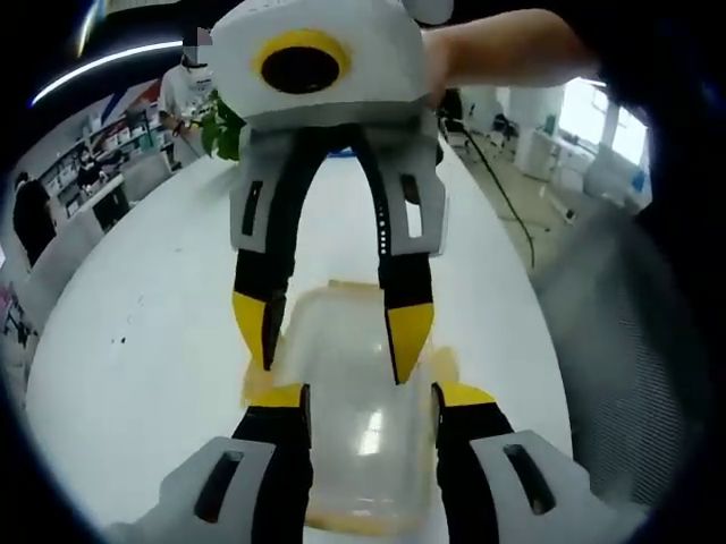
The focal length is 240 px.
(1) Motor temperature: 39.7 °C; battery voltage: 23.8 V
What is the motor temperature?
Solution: The motor temperature is 39.7 °C.
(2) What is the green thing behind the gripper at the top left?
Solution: It looks like a leafy green plant.
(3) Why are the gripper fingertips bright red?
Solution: The fingertips aren't red; they are yellow and black.
(4) The potted plant @ (221, 125) nearer to the lens than point (521, 302)?
Solution: No.
(5) Check whether the distance from the camera to point (389, 203) is below 0.07 m.
Solution: No.
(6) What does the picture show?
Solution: Two grippers with yellow-tipped black fingers are over a white table with a clear, yellow-edged container on it, in a room with people and shelves in the background.
(7) Checking: how far is point (261, 235) from my camera right now (meters)?
Solution: 0.109
